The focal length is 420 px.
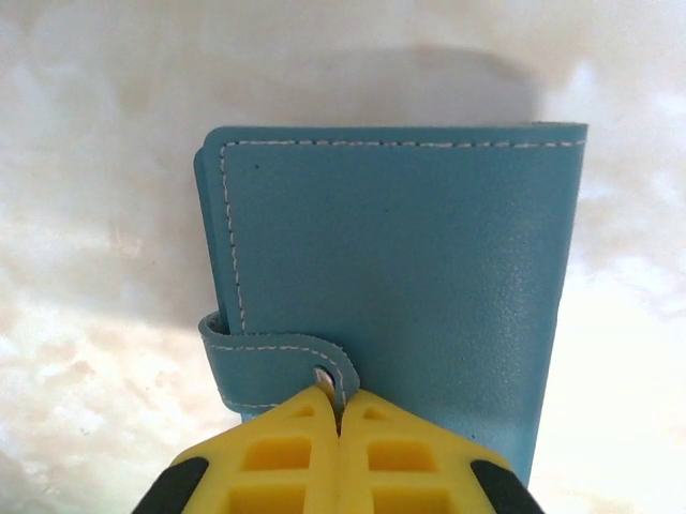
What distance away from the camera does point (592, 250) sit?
0.096 m

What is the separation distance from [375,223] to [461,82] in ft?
0.114

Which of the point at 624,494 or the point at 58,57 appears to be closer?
the point at 58,57

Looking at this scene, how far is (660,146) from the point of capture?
86 millimetres

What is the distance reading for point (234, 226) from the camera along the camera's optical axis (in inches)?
3.30

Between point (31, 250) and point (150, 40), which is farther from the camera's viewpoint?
point (31, 250)

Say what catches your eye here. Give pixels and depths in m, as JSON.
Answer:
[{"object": "small flat teal-blue card holder", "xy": [397, 268], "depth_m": 0.084}]

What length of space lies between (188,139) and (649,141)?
0.323 feet

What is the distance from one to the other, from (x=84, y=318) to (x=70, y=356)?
0.050 ft

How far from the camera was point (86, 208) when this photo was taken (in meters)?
0.105

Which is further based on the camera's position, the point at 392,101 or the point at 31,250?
the point at 31,250

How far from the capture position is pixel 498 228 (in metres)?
0.077

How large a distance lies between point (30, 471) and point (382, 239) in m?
0.151

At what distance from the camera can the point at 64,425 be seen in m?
0.134

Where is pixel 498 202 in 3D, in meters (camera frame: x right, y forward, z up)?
(0.029, 0.075, 0.010)

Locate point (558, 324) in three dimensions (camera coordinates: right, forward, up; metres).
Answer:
(0.055, 0.103, -0.016)

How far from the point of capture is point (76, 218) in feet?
0.347

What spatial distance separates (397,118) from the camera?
8.9cm
